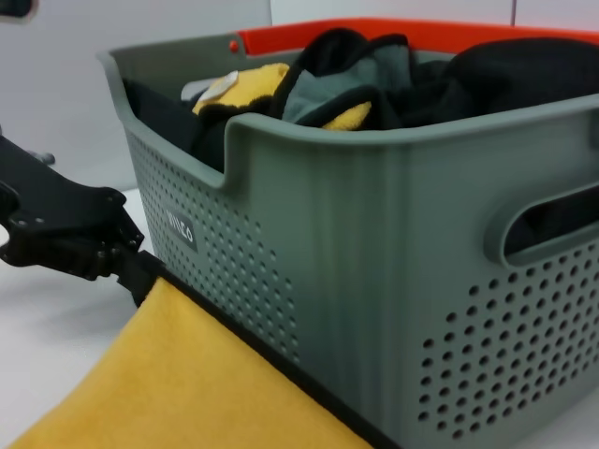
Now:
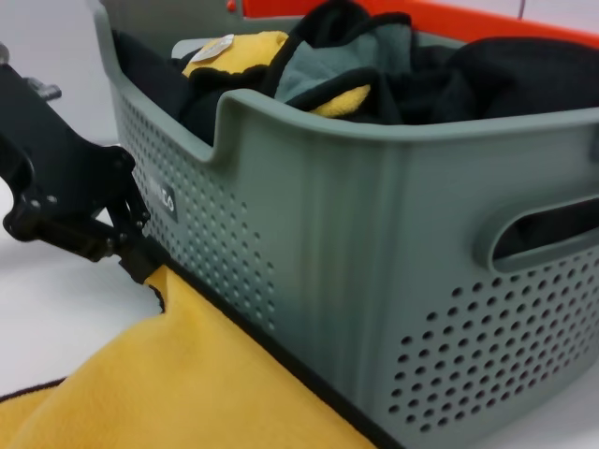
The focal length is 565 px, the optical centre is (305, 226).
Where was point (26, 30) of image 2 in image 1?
[42, 88]
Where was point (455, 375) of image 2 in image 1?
[481, 377]
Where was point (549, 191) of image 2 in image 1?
[553, 182]
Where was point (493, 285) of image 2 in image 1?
[510, 281]
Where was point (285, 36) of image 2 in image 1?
[287, 67]
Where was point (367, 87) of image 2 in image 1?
[368, 104]
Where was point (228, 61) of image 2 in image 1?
[234, 95]
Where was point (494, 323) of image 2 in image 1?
[515, 320]
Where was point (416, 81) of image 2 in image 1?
[415, 94]
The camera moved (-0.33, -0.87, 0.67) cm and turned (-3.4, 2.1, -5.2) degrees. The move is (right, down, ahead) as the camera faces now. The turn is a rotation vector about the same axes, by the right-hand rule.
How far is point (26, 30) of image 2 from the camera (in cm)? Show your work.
In image 1: (42, 88)
Lens distortion: small
Without the rotation = (42, 88) rotated by (3.4, -2.1, 5.2) degrees = (27, 24)
Parallax in y = 24 - 30 = -6 px, too small to triangulate
Estimated depth ≈ 58.9 cm
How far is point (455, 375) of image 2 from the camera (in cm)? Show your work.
In image 1: (481, 377)
Lens distortion: small
Without the rotation = (481, 377) rotated by (3.4, -2.1, 5.2) degrees = (444, 354)
Parallax in y = 354 - 375 = -21 px
Pixels from centre = 354 - 226 = 128 px
Depth = (focal length * move down - pixels from centre * move ahead) / parallax = (565 * (-0.87) - 128 * 0.67) / (-21) = (-491.55 - 85.76) / (-21) = -577.31 / (-21) = 27.5 cm
